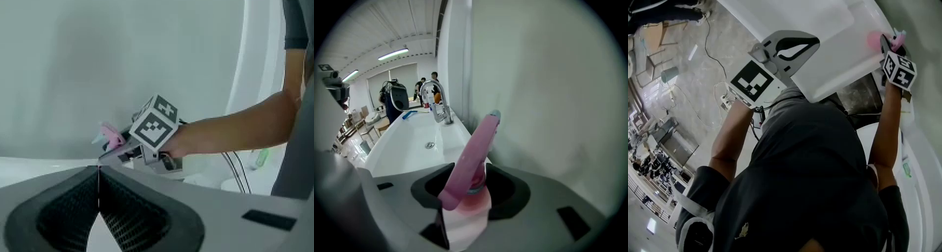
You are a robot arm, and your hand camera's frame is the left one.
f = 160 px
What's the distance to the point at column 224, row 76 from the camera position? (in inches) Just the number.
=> 39.5
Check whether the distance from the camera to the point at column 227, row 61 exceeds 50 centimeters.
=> yes
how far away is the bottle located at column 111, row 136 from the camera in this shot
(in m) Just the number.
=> 0.404
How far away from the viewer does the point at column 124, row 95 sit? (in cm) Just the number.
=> 64.9
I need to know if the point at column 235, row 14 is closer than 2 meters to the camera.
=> yes
